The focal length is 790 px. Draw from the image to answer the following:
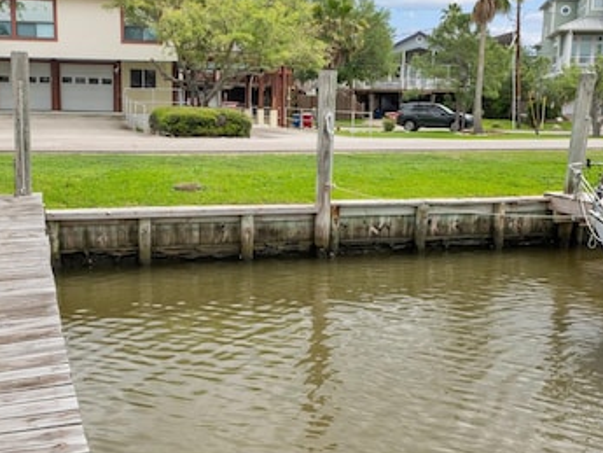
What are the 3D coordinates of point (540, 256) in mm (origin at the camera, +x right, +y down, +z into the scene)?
(4668, 584, 15717)

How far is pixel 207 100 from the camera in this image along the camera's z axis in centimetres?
3413

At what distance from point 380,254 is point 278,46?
746 inches

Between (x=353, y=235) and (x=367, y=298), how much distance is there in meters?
2.99

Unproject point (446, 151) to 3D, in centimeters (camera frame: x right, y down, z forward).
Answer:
(428, -222, 2376)

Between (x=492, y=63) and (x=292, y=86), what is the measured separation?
1281 centimetres

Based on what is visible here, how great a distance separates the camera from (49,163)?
17.9 meters

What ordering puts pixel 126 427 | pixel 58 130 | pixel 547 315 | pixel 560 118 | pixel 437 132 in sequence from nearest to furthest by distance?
pixel 126 427 → pixel 547 315 → pixel 58 130 → pixel 437 132 → pixel 560 118

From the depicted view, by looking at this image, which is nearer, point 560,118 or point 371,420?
point 371,420

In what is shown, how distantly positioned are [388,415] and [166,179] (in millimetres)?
9857

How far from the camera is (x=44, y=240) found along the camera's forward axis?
10.1 m

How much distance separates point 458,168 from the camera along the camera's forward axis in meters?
19.9

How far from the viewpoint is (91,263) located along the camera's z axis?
44.0ft

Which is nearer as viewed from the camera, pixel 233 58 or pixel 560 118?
pixel 233 58

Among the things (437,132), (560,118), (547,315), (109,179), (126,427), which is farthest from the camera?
(560,118)

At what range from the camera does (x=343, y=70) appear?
55.1 meters

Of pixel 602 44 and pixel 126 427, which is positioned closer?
pixel 126 427

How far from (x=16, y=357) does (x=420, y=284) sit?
27.4 feet

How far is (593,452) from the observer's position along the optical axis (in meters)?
7.19

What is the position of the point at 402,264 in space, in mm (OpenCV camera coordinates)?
(1838, 702, 14516)

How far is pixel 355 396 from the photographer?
8.19 metres

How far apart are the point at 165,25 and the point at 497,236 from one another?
19.5 metres

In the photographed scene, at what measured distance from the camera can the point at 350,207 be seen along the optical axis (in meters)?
14.9
